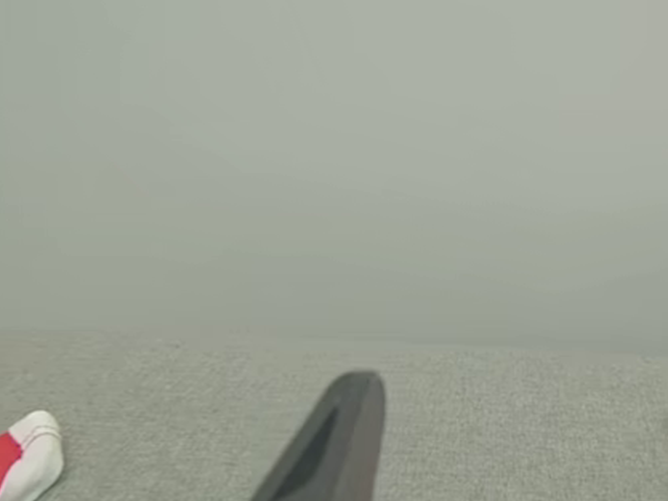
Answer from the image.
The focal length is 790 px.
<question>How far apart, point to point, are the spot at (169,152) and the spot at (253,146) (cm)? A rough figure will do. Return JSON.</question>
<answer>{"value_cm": 7}</answer>
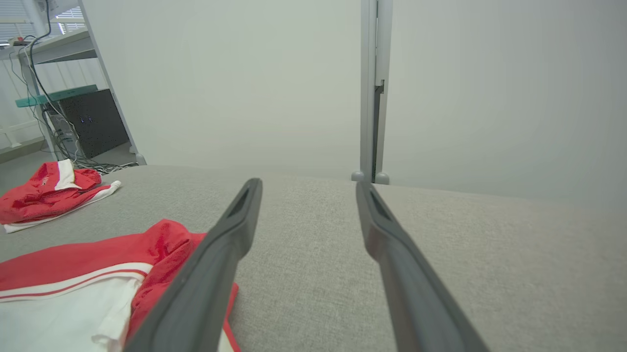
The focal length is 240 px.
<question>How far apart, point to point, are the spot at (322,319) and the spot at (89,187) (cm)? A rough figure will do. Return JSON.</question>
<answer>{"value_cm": 53}</answer>
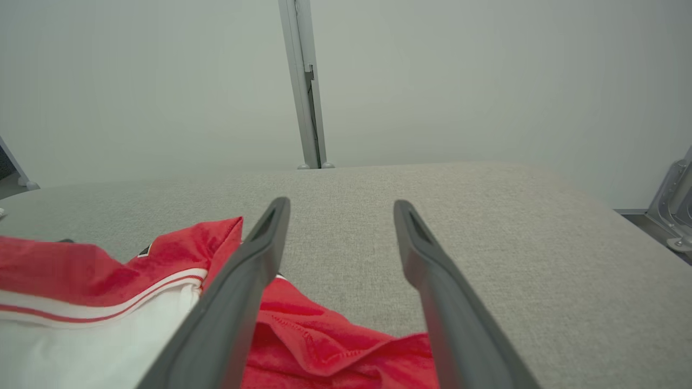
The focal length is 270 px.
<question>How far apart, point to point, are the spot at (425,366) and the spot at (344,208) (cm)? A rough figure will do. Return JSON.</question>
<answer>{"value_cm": 20}</answer>
